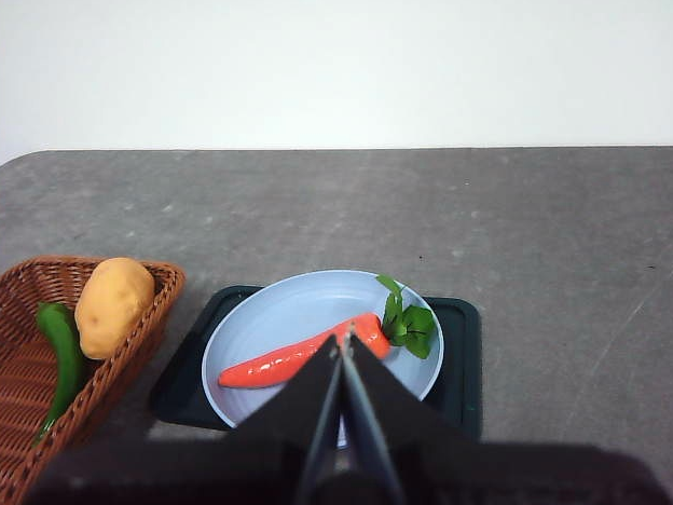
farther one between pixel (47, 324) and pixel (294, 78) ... pixel (294, 78)
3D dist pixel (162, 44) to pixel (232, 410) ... 0.612 m
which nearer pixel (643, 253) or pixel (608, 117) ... pixel (643, 253)
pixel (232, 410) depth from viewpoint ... 0.370 m
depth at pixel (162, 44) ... 0.753 m
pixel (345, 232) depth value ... 0.585 m
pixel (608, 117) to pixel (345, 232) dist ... 0.405 m
